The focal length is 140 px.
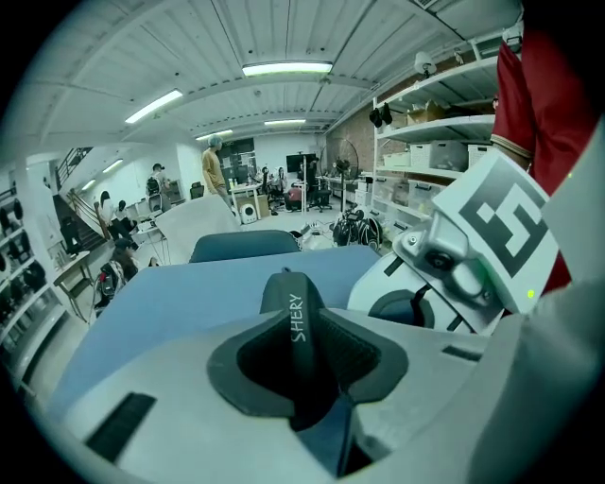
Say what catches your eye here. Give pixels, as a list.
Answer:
- slim black glasses case (294, 317)

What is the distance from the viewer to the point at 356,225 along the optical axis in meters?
1.651

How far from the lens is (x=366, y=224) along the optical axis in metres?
1.653

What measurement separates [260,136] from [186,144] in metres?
2.675

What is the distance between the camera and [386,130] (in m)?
1.441

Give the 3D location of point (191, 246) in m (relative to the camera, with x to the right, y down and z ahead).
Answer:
(-0.474, 0.027, 0.511)

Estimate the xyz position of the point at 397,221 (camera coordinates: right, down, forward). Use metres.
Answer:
(1.100, -0.215, 1.511)

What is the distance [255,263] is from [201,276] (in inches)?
4.75

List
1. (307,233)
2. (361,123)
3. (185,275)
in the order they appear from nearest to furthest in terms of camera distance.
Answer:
1. (185,275)
2. (307,233)
3. (361,123)

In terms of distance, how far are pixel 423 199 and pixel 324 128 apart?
5.445 m

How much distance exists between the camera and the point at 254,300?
0.217 metres

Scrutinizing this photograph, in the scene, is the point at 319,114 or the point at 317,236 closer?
the point at 317,236

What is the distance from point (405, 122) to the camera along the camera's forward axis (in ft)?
3.910

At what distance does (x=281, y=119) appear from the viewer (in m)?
3.664

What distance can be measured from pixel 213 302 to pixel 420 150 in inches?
73.38

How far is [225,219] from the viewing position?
77.7 cm

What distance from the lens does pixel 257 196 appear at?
3333 millimetres

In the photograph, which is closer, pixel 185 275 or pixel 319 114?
pixel 185 275
